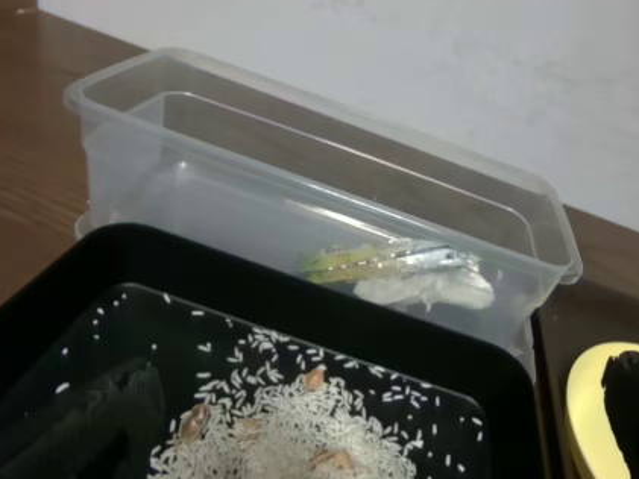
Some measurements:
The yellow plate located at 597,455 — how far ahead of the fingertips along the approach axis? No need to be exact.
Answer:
13 cm from the fingertips.
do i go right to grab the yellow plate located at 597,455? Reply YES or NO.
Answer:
YES.
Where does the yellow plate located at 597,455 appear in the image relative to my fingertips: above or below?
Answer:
The yellow plate located at 597,455 appears below the fingertips in the image.
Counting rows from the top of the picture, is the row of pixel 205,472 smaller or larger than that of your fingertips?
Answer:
The row number is larger for pixel 205,472.
